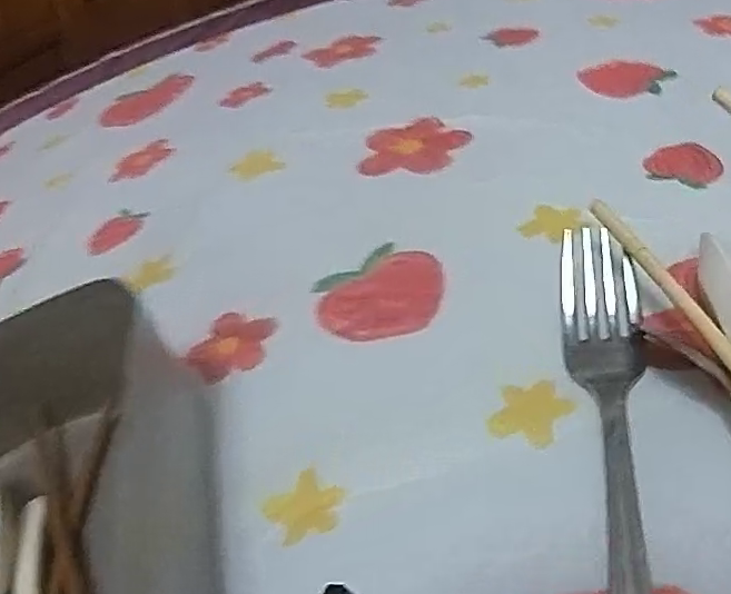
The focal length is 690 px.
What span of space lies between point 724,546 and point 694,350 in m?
0.06

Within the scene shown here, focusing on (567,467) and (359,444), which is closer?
(567,467)

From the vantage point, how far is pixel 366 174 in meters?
0.33

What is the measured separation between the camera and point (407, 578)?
0.17 meters

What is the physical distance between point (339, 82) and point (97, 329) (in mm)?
255

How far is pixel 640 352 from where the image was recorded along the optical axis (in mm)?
202

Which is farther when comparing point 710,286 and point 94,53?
point 94,53

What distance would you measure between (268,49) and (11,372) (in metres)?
0.36

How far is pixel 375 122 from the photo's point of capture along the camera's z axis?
36.6 cm

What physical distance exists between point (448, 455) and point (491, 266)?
0.08 m

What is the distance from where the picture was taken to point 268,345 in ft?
0.83

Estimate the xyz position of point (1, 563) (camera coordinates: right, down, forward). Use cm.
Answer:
(-12.4, 7.6, 18.8)

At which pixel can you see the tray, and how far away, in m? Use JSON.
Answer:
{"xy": [155, 442], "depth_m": 0.177}

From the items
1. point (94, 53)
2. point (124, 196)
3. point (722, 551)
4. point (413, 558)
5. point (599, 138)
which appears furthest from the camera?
point (94, 53)

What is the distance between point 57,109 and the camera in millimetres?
587

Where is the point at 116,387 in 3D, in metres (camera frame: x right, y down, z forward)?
(-0.094, 0.029, 0.242)

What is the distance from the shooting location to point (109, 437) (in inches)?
9.40

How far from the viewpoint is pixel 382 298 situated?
25.4 cm

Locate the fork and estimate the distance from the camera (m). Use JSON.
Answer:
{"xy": [622, 507], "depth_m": 0.166}
